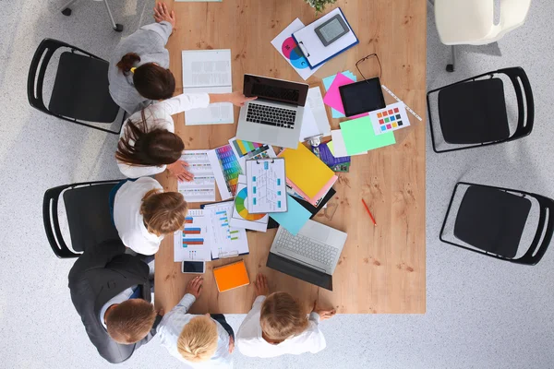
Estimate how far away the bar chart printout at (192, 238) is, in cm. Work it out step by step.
Edges: (192, 209), (192, 260)
Actual span parallel to the image plane ~ 24.7 cm
Apparent span = 260 - 209 = 51 px
Focal length ~ 370 px
Depth = focal length * actual span / apparent span = 370 * 24.7 / 51 = 179.2 cm
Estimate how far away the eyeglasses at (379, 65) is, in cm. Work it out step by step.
Edges: (355, 66), (382, 66)
Actual span parallel to the image plane ~ 12.8 cm
Apparent span = 382 - 355 = 27 px
Depth = focal length * actual span / apparent span = 370 * 12.8 / 27 = 175.4 cm
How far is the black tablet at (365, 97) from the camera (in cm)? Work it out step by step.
Edges: (342, 102), (382, 92)
Actual span parallel to the image plane ~ 20.0 cm
Apparent span = sqrt((382 - 342)**2 + (102 - 92)**2) = 41 px
Depth = focal length * actual span / apparent span = 370 * 20.0 / 41 = 180.5 cm
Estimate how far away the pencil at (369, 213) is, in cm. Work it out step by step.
Edges: (361, 198), (376, 225)
Actual span parallel to the image plane ~ 14.5 cm
Apparent span = sqrt((376 - 361)**2 + (225 - 198)**2) = 31 px
Depth = focal length * actual span / apparent span = 370 * 14.5 / 31 = 173.1 cm
